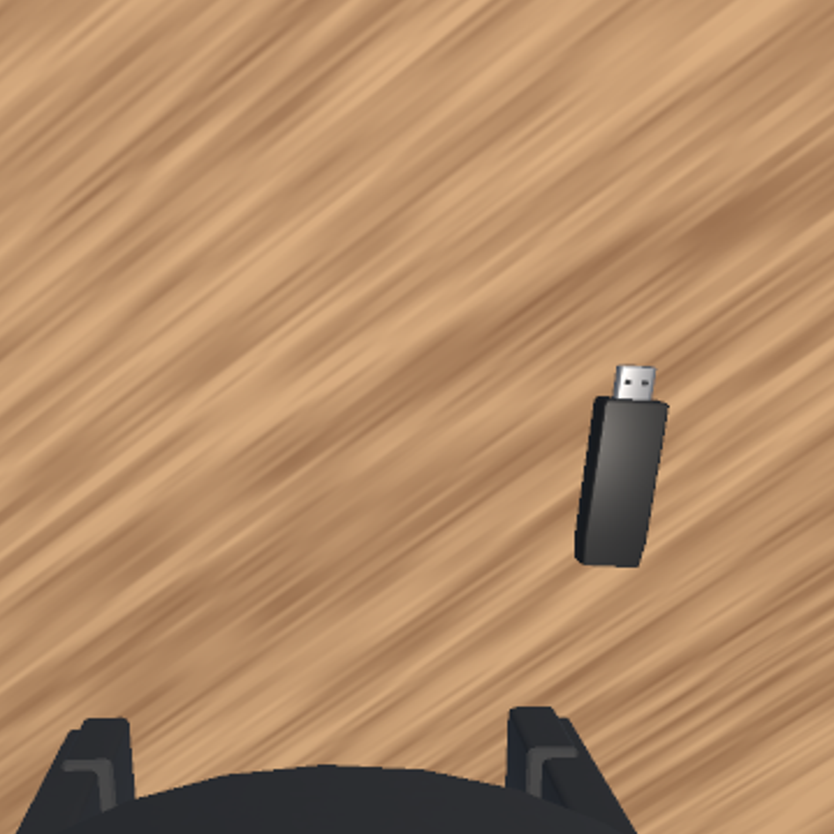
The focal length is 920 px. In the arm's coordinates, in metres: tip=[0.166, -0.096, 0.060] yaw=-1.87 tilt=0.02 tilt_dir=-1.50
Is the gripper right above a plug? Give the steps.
Plug: pixel (619, 471)
Spot straight below the gripper: (310, 623)
Gap right in the picture ~ 0.066 m
Gap up in the picture ~ 0.034 m
Picture right, in the arm's axes = (cos(yaw), sin(yaw)) = (cos(-1.87), sin(-1.87)) = (-0.295, -0.956)
Picture up, in the arm's axes = (-sin(yaw), cos(yaw)) = (0.956, -0.295)
Move = gap right * picture right + gap up * picture up = 0.066 * (-0.295, -0.956) + 0.034 * (0.956, -0.295) = (0.013, -0.073) m
Target = tip + move = (0.166, -0.096) + (0.013, -0.073) = (0.179, -0.169) m
Distance to move = sqrt(0.013**2 + (-0.073)**2) = 0.074 m
Lined up (within 0.02 m)? 0.074 >= 0.02, so no
